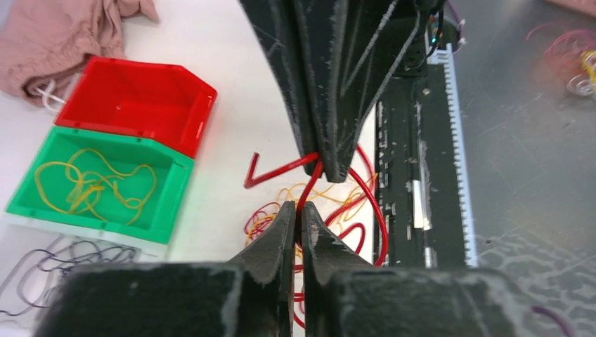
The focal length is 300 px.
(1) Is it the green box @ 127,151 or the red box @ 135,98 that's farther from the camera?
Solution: the red box
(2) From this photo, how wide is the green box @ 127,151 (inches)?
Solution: 4.8 inches
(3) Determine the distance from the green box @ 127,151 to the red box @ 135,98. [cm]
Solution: 13.5 centimeters
